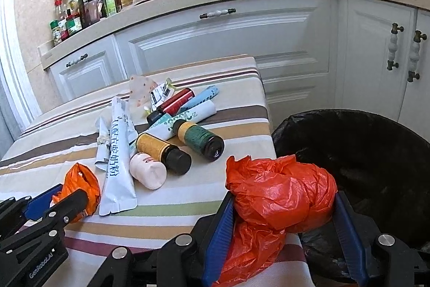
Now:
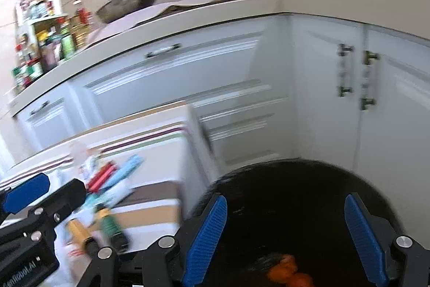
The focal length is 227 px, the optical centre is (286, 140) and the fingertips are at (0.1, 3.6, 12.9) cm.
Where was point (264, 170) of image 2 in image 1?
[329, 115]
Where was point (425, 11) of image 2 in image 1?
out of view
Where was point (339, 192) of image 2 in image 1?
[394, 144]
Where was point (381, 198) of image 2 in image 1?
out of view
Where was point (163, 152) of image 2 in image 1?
[242, 86]
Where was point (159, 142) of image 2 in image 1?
[234, 80]
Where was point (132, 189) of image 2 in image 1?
[215, 111]
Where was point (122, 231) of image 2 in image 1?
[216, 135]
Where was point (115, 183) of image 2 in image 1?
[194, 106]
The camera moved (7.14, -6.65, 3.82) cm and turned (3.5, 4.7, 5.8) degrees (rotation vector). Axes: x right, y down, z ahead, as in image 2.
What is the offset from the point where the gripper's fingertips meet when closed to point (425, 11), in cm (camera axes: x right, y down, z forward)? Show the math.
Match in image 1: out of view, so can't triangulate
Estimated depth ≈ 20.2 cm
Right of the camera ≈ 16.8 cm
Down from the camera ≈ -15.6 cm
Offset = (right, down, depth) − fingertips = (16.8, -15.6, 20.2) − (0.1, 3.6, 12.9) = (16.7, -19.2, 7.3) cm
Between the fingers? no
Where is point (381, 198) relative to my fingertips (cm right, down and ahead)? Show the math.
Match in image 1: out of view, so can't triangulate
Estimated depth ≈ 27.1 cm
Right of the camera ≈ 12.4 cm
Down from the camera ≈ 7.5 cm
Offset = (right, down, depth) − fingertips = (12.4, 7.5, 27.1) − (0.1, 3.6, 12.9) = (12.3, 3.9, 14.2) cm
Between the fingers? no
